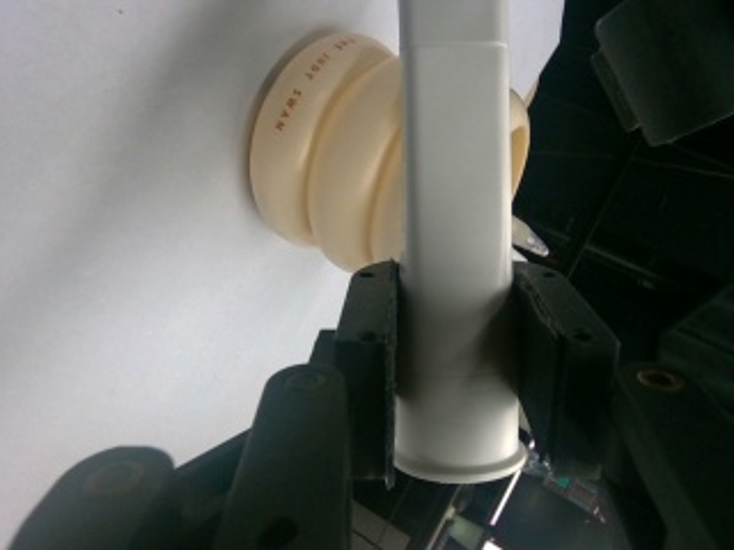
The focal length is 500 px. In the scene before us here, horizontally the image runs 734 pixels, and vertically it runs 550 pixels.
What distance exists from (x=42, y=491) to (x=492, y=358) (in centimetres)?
20.5

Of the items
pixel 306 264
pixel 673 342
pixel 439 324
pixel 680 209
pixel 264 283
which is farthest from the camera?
pixel 673 342

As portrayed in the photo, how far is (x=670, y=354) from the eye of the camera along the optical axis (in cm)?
229.1

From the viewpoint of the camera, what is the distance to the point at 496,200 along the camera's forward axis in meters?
0.082

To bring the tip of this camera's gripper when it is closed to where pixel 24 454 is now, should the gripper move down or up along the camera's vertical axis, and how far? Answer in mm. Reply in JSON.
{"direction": "down", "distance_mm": 60}

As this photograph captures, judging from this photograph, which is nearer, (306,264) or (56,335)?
(56,335)

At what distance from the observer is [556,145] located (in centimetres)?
146.8

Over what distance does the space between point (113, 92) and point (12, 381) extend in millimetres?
101

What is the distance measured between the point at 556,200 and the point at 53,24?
153.3 cm

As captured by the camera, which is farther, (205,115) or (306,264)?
(306,264)

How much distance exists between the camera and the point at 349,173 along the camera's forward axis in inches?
7.40

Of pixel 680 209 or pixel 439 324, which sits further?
pixel 680 209

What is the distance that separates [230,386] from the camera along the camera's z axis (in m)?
0.292

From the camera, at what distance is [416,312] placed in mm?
86

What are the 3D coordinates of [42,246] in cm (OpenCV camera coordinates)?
(-10.0, -0.9, 16.3)

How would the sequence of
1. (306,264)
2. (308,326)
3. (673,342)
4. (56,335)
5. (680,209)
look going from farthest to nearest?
(673,342), (680,209), (308,326), (306,264), (56,335)

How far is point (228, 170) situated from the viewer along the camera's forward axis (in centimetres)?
21.4

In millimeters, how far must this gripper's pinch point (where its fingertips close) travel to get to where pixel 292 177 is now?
113

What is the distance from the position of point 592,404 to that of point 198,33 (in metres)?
0.172

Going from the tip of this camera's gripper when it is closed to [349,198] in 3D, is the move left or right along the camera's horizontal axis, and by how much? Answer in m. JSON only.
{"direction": "left", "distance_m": 0.025}

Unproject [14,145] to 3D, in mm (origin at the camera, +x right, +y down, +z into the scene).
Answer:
(-96, -35, 144)

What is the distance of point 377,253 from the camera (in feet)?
0.640

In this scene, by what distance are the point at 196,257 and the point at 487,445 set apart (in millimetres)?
168

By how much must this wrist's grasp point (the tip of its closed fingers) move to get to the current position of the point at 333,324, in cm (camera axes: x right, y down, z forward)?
(-4.2, 3.0, 26.2)

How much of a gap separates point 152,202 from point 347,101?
8.1cm

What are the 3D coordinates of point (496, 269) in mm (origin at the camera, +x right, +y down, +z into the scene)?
(22, -1, 82)

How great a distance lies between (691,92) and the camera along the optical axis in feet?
0.225
